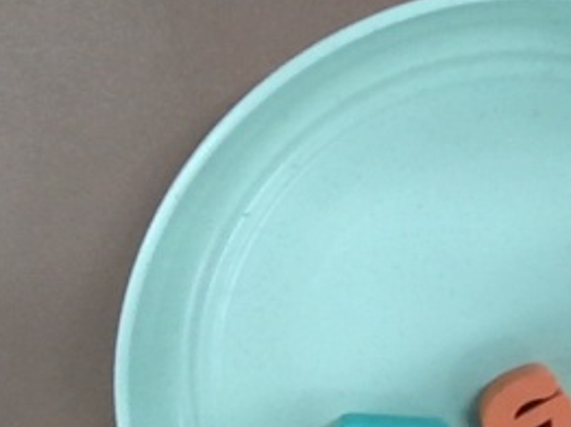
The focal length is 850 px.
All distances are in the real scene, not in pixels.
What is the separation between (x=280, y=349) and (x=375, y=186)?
1.95 inches

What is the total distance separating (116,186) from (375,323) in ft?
0.242

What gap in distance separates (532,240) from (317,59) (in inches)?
2.93

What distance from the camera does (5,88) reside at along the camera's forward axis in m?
0.221

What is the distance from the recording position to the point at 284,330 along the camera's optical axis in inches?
8.69

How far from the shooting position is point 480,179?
0.212 m

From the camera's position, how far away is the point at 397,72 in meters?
0.202

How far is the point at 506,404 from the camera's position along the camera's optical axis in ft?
0.708

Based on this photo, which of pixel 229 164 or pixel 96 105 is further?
pixel 96 105

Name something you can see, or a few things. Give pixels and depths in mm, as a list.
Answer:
- green plate [275, 232]: 215 mm

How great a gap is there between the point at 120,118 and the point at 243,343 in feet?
0.206

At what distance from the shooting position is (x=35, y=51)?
0.219 m

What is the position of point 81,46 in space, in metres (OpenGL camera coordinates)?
(-0.047, 0.039, -0.218)

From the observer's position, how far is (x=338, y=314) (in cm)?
22.0

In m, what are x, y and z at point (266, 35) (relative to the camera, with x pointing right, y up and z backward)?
(-0.003, 0.042, -0.214)

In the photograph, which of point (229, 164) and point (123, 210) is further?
point (123, 210)

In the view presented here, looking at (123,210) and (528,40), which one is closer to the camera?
(528,40)

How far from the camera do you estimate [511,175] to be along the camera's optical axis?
0.211m
